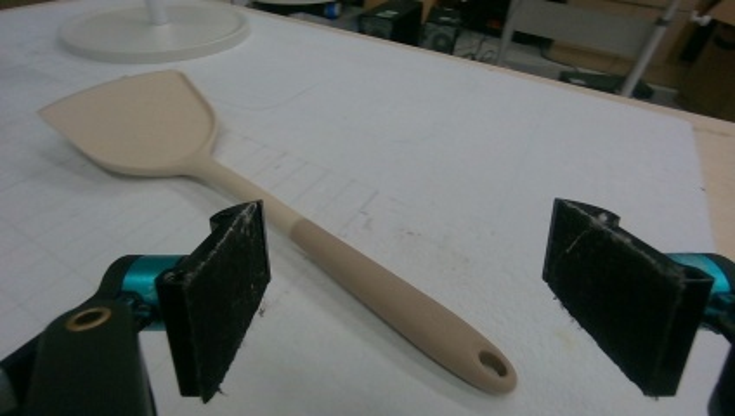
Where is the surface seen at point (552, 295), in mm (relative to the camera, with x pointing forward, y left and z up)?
(189, -93, -44)

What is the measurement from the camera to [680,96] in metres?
1.877

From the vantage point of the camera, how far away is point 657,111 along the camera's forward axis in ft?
1.189

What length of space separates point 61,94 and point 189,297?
37.7cm

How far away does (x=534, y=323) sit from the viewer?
6.95 inches

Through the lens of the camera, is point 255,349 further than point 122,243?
No

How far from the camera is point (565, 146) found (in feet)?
0.987

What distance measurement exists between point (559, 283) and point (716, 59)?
231.6 cm

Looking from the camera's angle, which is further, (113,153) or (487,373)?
(113,153)

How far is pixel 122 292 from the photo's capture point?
0.070 meters

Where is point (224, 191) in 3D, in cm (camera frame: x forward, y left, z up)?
(23.4, 8.9, 1.0)

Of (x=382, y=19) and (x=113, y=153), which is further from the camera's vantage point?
(x=382, y=19)

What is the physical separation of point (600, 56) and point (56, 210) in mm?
2439

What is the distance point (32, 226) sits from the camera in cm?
21.0

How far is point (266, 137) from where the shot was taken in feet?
0.951

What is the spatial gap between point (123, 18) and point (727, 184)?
63.7 centimetres

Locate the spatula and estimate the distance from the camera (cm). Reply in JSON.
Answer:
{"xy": [312, 240], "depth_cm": 19.0}

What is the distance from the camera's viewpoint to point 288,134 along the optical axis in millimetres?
296
